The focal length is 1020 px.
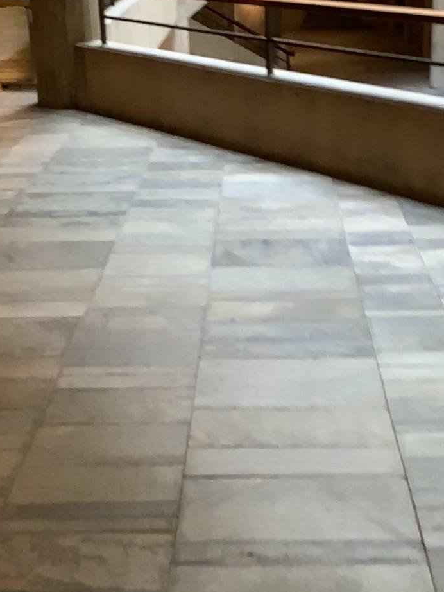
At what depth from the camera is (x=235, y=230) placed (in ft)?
15.5

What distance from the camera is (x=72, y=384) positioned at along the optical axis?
335cm

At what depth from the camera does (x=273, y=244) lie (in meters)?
4.55

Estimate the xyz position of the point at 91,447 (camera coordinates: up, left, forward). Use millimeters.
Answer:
(-427, 370, 2962)

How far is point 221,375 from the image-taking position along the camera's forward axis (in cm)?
337

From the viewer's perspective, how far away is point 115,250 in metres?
4.53

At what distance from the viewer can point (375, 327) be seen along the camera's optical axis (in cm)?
370

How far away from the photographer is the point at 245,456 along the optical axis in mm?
2889

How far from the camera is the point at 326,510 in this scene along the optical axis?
264 centimetres

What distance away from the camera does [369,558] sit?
2454mm
